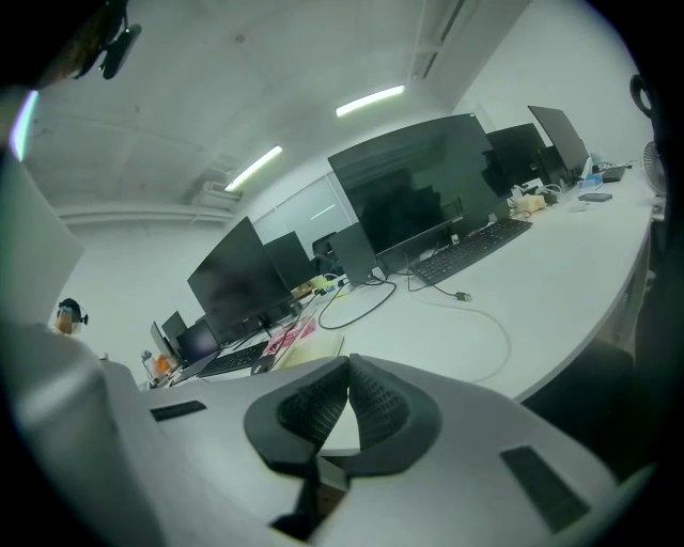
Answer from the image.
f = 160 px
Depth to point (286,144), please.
2950 mm
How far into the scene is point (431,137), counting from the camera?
422 mm
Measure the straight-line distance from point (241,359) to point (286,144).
4169 mm
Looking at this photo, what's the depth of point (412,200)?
474 mm
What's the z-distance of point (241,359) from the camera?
477 mm
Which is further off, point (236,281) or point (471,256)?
point (236,281)
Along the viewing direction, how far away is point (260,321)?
796 mm
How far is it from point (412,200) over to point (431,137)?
258 mm
